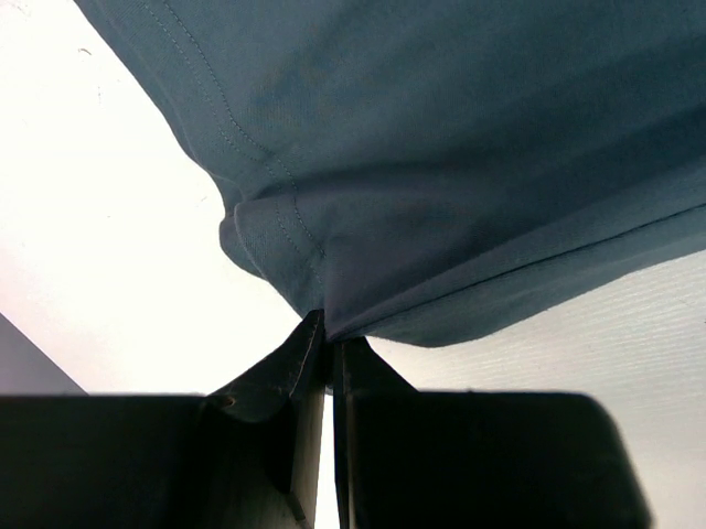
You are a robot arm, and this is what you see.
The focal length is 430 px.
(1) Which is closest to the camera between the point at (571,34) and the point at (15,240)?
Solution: The point at (571,34)
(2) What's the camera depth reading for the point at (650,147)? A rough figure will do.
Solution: 5in
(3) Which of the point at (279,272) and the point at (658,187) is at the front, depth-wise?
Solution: The point at (658,187)
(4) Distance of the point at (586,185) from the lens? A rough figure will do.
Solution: 5in
